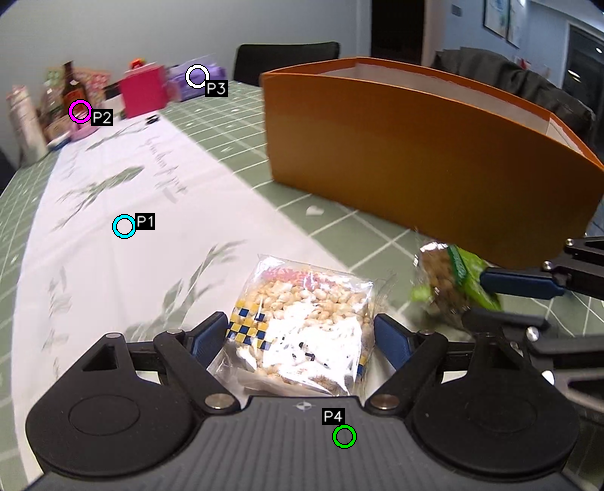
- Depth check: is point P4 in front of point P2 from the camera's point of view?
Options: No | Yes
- Yes
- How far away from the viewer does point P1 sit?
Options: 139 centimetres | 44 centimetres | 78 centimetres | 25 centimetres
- 25 centimetres
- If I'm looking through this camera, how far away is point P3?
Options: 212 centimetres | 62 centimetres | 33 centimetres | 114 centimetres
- 62 centimetres
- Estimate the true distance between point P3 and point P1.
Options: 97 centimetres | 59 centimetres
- 59 centimetres
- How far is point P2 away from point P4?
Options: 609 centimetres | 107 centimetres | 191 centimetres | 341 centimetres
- 107 centimetres
